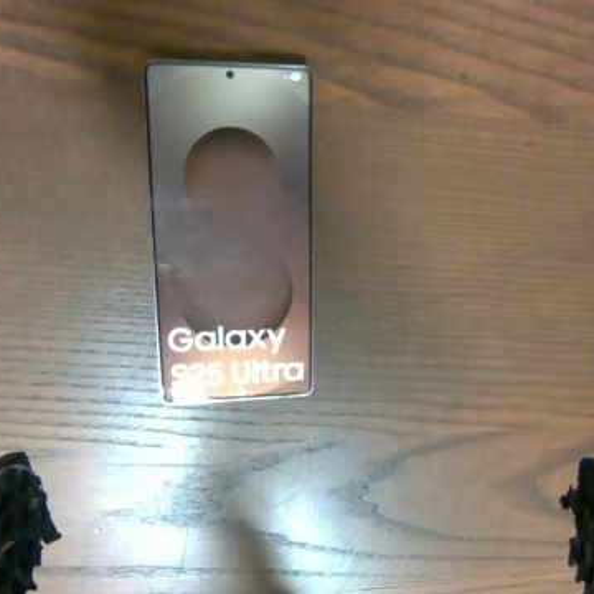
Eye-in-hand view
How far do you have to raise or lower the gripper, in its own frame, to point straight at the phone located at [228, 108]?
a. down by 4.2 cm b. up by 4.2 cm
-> b. up by 4.2 cm
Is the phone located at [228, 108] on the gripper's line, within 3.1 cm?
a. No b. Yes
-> a. No
